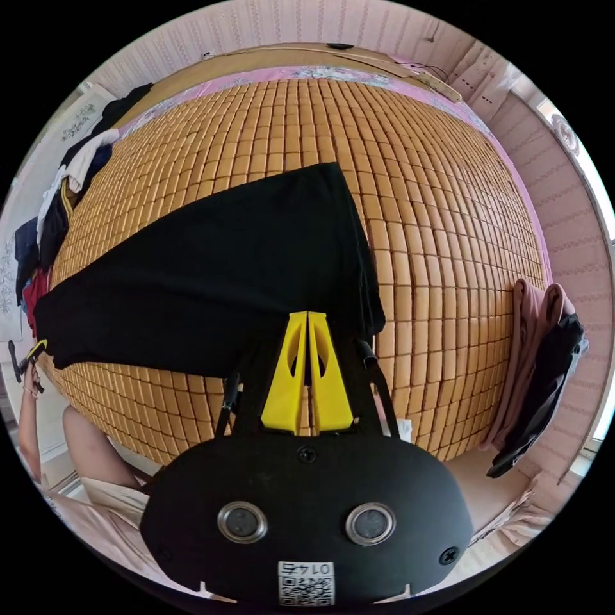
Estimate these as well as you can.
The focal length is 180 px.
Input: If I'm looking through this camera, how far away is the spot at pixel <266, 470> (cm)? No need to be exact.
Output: 4 cm
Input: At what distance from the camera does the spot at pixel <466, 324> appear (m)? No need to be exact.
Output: 0.18 m
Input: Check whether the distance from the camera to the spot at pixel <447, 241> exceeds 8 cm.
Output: Yes
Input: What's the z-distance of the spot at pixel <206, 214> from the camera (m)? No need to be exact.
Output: 0.18 m
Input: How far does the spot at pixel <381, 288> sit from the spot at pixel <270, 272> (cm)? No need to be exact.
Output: 12 cm
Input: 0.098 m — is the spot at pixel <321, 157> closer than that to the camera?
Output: No
